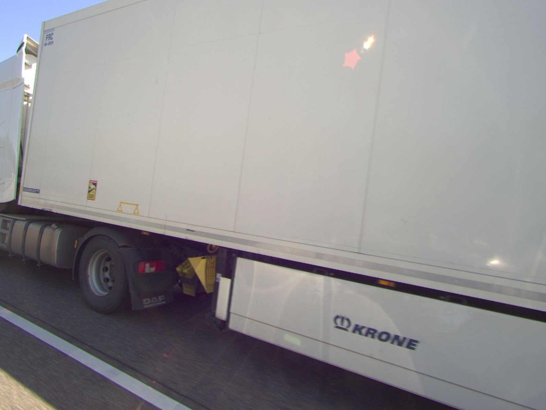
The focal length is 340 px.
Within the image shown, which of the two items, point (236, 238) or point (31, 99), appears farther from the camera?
point (31, 99)

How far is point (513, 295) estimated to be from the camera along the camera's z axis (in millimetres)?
2149

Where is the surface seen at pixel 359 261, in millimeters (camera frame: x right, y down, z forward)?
(665, 423, 2644)

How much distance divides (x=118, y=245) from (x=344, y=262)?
10.9ft

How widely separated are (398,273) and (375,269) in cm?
17

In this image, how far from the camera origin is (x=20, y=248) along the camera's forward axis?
5222 mm

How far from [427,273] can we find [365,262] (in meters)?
0.44

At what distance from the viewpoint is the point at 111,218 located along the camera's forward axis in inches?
160

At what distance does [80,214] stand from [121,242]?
639mm

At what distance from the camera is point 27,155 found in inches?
206

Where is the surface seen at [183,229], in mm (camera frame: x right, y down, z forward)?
(-959, 250, 3552)

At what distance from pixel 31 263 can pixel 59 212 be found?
65.1 inches

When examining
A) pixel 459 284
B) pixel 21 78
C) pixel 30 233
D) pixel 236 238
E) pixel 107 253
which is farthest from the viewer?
pixel 21 78

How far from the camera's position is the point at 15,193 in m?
5.35

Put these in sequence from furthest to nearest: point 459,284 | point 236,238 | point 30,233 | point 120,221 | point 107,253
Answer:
point 30,233, point 107,253, point 120,221, point 236,238, point 459,284

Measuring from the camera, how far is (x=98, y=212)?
166 inches

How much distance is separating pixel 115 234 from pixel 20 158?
214 centimetres

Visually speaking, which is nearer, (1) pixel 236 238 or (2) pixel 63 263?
(1) pixel 236 238

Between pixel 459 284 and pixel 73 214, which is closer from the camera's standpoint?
pixel 459 284

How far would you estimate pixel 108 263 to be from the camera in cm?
441

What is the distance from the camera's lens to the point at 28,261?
5485 mm

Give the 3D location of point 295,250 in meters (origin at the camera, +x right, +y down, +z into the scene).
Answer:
(0.19, 0.38, 2.91)

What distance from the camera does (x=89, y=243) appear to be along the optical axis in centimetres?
439
